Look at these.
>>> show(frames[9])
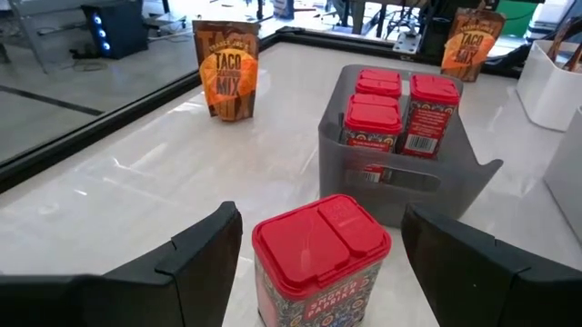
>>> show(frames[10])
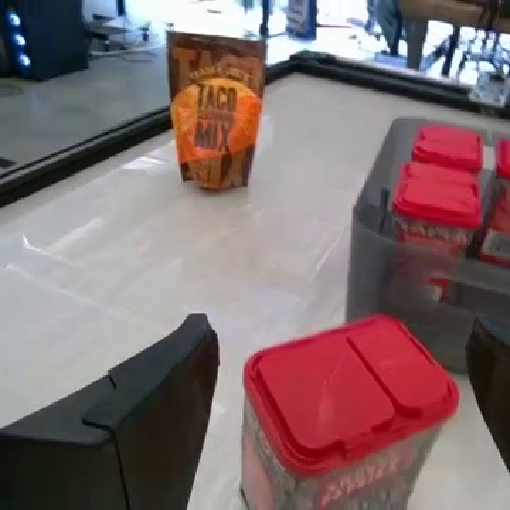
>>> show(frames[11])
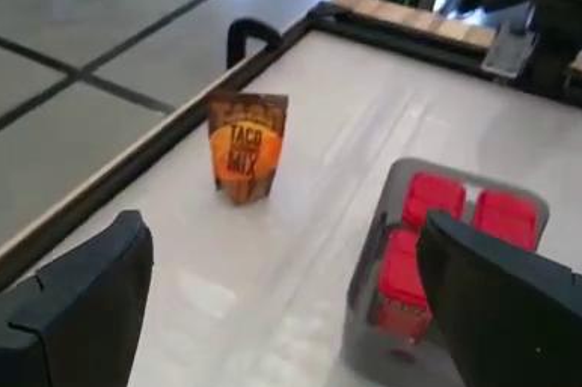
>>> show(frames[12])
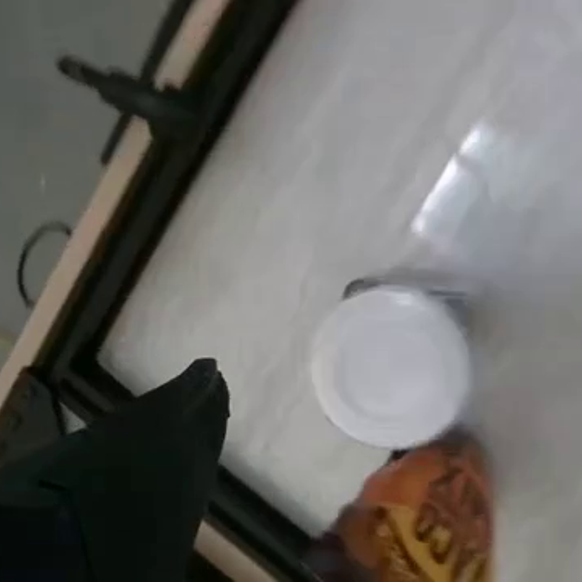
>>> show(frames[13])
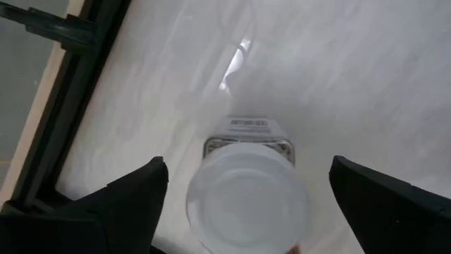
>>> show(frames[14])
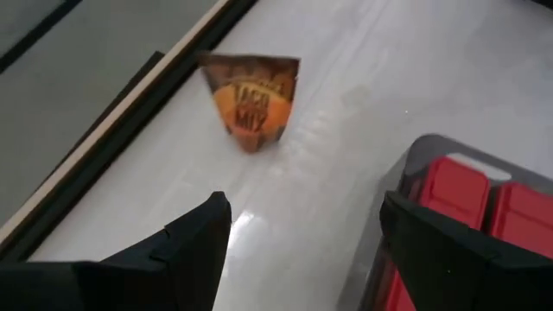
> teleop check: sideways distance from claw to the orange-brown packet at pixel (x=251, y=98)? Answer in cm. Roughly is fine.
Left 3cm
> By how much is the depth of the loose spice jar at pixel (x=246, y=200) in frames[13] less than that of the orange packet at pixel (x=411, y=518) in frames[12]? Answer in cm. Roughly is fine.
9cm
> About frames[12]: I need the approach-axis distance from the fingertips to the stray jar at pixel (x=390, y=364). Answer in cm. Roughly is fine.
Approximately 3cm
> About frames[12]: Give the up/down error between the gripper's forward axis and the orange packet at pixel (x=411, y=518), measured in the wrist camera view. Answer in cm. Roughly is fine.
Down 8cm
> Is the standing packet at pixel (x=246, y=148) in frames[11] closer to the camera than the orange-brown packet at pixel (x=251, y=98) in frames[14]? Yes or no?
No
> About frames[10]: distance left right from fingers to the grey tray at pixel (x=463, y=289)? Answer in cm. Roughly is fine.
Right 8cm
